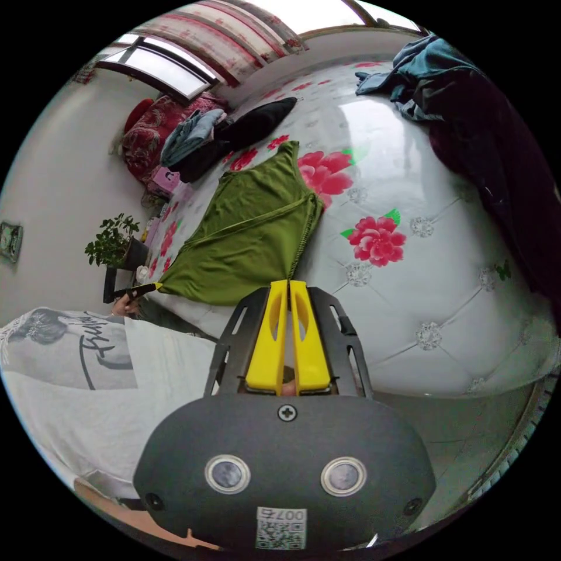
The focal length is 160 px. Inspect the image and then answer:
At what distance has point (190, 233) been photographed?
72.3cm

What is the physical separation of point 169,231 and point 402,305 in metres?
1.29

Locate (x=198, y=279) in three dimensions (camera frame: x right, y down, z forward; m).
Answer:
(-0.269, -0.025, 0.515)

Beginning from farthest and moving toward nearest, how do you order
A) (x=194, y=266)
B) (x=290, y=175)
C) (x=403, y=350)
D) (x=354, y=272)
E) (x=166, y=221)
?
1. (x=166, y=221)
2. (x=194, y=266)
3. (x=290, y=175)
4. (x=354, y=272)
5. (x=403, y=350)

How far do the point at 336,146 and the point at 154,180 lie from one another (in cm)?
162.4

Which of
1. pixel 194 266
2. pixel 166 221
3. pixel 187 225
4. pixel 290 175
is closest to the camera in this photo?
pixel 290 175

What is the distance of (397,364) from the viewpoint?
0.20 metres

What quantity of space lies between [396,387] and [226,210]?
68.0 centimetres

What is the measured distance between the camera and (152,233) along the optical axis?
1.29m

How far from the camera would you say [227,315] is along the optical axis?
0.43 m

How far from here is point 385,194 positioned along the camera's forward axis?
269 millimetres

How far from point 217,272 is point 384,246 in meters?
0.43

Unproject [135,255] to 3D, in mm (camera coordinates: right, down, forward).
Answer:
(-1167, -250, 1023)

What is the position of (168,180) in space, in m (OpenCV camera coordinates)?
(-1.073, -1.035, 1.192)

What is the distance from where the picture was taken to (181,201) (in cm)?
102.4

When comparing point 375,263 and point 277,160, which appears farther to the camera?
point 277,160

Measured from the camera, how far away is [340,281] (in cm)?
28.8

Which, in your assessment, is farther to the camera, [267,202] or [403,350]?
[267,202]

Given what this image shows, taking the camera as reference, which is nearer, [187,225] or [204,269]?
[204,269]

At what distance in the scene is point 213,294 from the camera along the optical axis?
45.9 centimetres

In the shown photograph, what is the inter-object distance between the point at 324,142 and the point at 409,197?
1.135ft

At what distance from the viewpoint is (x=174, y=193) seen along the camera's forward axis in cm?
128.0

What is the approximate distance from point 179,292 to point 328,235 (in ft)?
1.78
